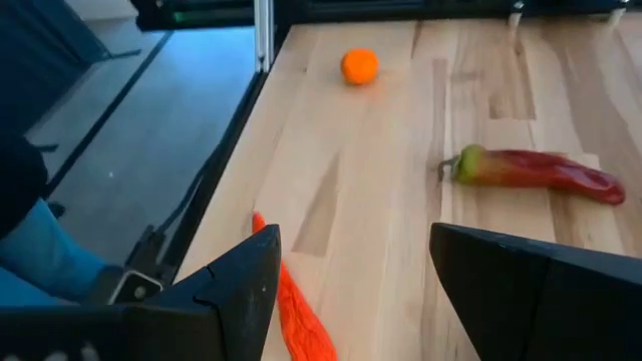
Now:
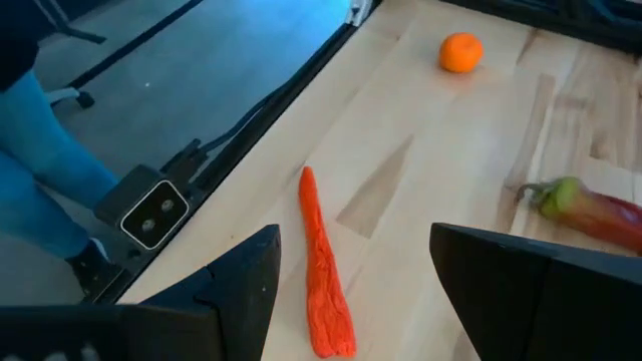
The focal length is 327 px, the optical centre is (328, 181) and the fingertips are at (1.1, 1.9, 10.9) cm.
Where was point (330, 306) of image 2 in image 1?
[302, 329]
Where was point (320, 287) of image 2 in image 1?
[289, 316]
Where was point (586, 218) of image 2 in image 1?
[493, 174]
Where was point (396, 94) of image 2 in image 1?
[316, 120]
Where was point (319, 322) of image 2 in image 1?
[296, 346]
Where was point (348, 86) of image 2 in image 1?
[274, 127]
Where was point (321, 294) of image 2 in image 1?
[292, 322]
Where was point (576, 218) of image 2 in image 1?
[486, 177]
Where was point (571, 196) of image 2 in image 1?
[475, 160]
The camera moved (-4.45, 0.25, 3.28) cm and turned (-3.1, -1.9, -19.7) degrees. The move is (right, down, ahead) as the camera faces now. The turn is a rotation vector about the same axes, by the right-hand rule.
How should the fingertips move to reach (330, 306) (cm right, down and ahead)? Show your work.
Match in image 1: (302, 329)
Lens distortion: small
Corrected for the turn = (302, 329) rotated by (3.1, 1.9, 19.7) degrees = (269, 293)
Parallax in x = 269 - 330 = -61 px
Pixels from centre = 269 - 328 = -59 px
Depth = (focal length * move right - pixels from centre * move ahead) / parallax = (327 * (-4.45) - (-59) * 3.28) / (-61) = (-1455.15 - (-193.52)) / (-61) = -1261.63 / (-61) = 20.7 cm
Right of the camera = (x - centre x) * depth / focal length = (330 - 328) * 20.7 / 327 = 0.1 cm
Down from the camera = (y - centre y) * depth / focal length = (306 - 181) * 20.7 / 327 = 7.9 cm
From the fingertips = (right, down, depth) - fingertips = (0.1, 7.9, 20.7) - (1.1, 1.9, 10.9) = (-1.0, 6.0, 9.8) cm
Would closing now pinch that exact spot? no
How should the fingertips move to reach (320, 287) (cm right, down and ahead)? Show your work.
Match in image 1: (289, 316)
Lens distortion: small
Corrected for the turn = (289, 316) rotated by (3.1, 1.9, 19.7) degrees = (261, 277)
Parallax in x = 261 - 320 = -59 px
Pixels from centre = 261 - 328 = -67 px
Depth = (focal length * move right - pixels from centre * move ahead) / parallax = (327 * (-4.45) - (-67) * 3.28) / (-59) = (-1455.15 - (-219.76)) / (-59) = -1235.39 / (-59) = 20.9 cm
Right of the camera = (x - centre x) * depth / focal length = (320 - 328) * 20.9 / 327 = -0.5 cm
Down from the camera = (y - centre y) * depth / focal length = (287 - 181) * 20.9 / 327 = 6.8 cm
From the fingertips = (right, down, depth) - fingertips = (-0.5, 6.8, 20.9) - (1.1, 1.9, 10.9) = (-1.6, 4.9, 10.0) cm
Would closing now pinch that exact spot? no
